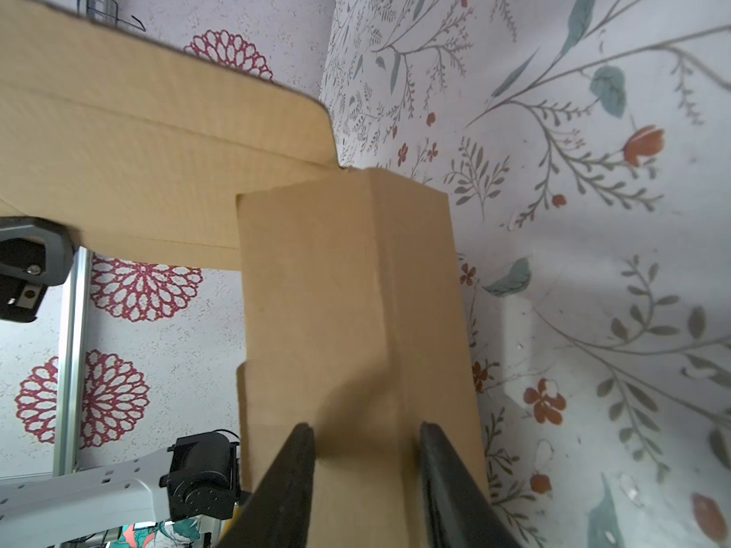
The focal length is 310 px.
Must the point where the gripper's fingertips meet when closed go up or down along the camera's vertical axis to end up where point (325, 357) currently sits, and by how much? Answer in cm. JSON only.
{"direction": "up", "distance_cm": 2.3}

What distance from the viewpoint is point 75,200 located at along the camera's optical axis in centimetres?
15.4

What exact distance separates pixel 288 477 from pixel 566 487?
105 millimetres

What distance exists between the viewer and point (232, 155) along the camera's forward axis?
107 millimetres

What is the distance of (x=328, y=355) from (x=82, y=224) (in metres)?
0.189

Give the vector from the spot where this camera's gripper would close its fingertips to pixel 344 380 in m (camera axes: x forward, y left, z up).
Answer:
(0.004, 0.008, 0.017)

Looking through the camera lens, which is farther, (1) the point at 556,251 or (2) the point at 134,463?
(2) the point at 134,463

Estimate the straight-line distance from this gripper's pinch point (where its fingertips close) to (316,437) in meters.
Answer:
0.019

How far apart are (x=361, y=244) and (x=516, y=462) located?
0.372ft

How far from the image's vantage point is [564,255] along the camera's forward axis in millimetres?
124

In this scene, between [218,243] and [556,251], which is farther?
[218,243]

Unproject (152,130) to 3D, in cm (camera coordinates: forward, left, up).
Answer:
(9.8, 6.8, 4.3)

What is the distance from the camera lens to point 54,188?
14.4cm

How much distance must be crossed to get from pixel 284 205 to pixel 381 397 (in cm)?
7.1

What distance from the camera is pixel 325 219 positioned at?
10.5 centimetres

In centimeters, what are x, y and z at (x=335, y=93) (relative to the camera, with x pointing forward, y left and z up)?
(48.4, 4.8, 26.9)

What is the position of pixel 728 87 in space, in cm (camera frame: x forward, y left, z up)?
(8.6, -10.4, 5.0)

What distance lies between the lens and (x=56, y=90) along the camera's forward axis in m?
0.084

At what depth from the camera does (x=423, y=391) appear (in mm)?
102

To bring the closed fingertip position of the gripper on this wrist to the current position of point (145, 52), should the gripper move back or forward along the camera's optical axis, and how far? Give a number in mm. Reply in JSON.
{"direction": "back", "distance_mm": 24}

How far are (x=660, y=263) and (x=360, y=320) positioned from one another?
0.316ft

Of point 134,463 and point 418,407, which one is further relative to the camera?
point 134,463

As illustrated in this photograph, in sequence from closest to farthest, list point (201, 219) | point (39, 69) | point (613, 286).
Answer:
point (39, 69) → point (613, 286) → point (201, 219)

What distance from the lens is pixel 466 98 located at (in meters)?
0.191

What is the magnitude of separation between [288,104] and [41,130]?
0.088m

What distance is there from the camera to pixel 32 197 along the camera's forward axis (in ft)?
0.512

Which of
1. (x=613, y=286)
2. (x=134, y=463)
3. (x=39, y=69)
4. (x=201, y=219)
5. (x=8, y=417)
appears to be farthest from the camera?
(x=8, y=417)
